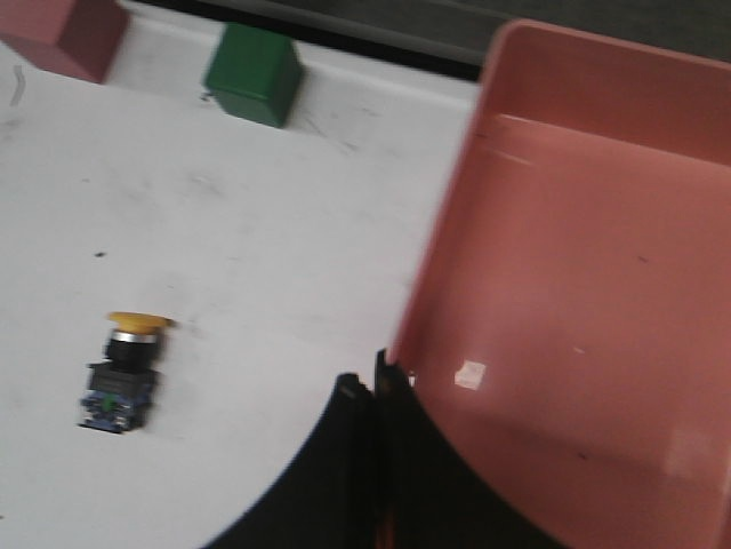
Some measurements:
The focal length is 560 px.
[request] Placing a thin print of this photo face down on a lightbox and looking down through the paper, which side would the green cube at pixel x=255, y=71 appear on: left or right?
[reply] Right.
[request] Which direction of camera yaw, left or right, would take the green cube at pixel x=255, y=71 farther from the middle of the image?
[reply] Right.
